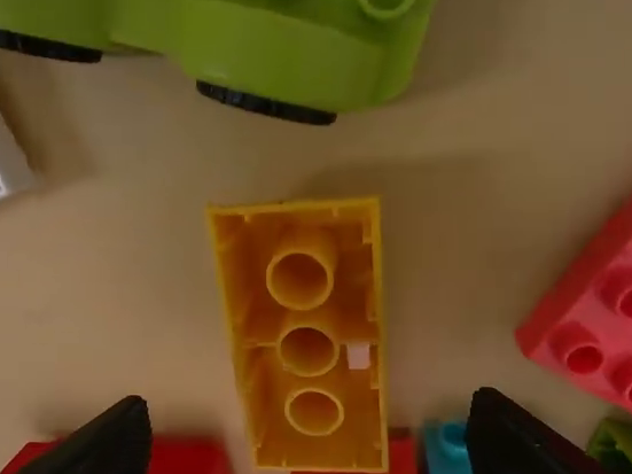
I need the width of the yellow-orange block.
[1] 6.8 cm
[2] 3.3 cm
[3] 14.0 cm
2
